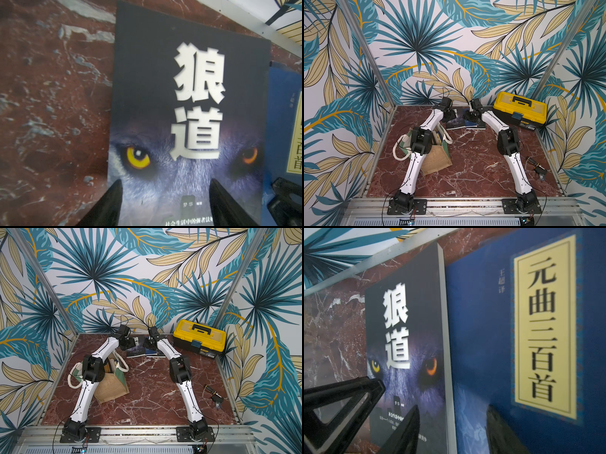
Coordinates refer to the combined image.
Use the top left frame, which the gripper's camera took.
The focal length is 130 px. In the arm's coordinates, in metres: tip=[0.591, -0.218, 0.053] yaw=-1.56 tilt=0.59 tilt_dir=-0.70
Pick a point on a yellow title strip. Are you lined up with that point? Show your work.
Yellow title strip: pixel (298, 133)
Spot straight below the gripper: (160, 177)
Gap right in the image ≈ 0.159 m
Gap up in the image ≈ 0.025 m
Image right, in the arm's axes = (cos(yaw), sin(yaw)) = (cos(-1.56), sin(-1.56)) = (0.011, -1.000)
Image up, in the arm's axes = (-sin(yaw), cos(yaw)) = (1.000, 0.011)
Move = gap right × image right + gap up × image up = 0.159 × (0.011, -1.000) + 0.025 × (1.000, 0.011) = (0.027, -0.159) m
Target = tip + move = (0.591, -0.218) + (0.027, -0.159) = (0.618, -0.377) m
Distance to move = √(0.027² + (-0.159)²) = 0.161 m
Lined up (within 0.02 m)? 0.161 ≥ 0.02, so no
